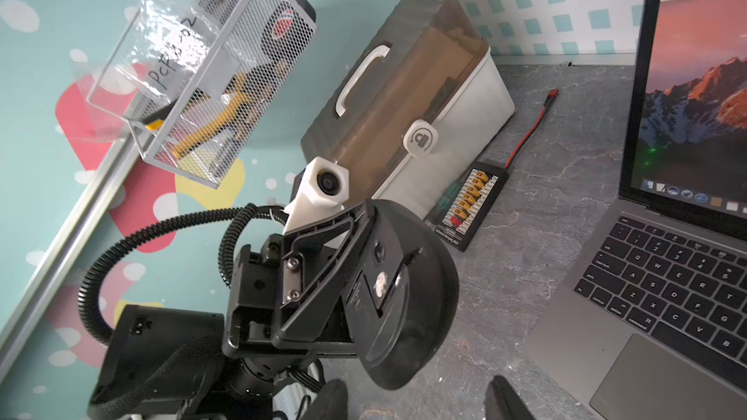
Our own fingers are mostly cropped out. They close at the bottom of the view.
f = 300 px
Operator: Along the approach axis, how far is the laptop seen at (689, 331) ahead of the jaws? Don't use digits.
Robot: Fifteen centimetres.
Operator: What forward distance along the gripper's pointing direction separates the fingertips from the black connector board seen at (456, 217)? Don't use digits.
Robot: Forty-one centimetres.
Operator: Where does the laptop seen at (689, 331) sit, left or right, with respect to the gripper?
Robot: Right.
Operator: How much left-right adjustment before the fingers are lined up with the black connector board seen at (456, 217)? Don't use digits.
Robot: Right: seven centimetres.
